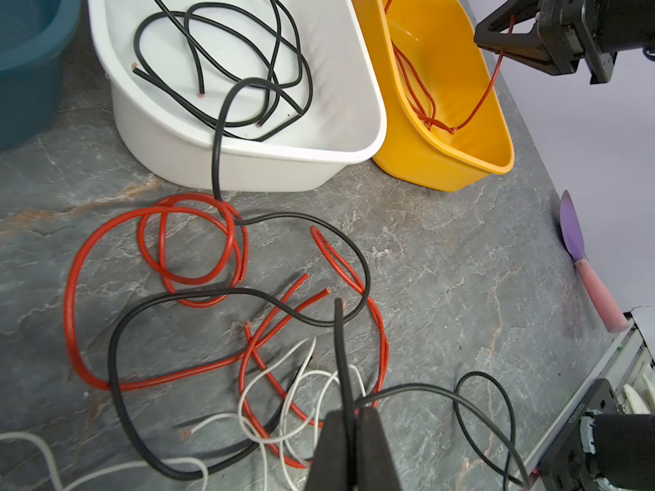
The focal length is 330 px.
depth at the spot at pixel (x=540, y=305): 38.4 cm
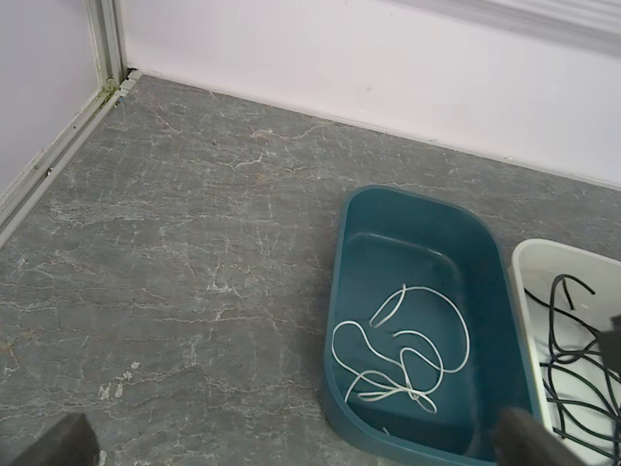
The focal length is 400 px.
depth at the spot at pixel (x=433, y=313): 42.8 cm
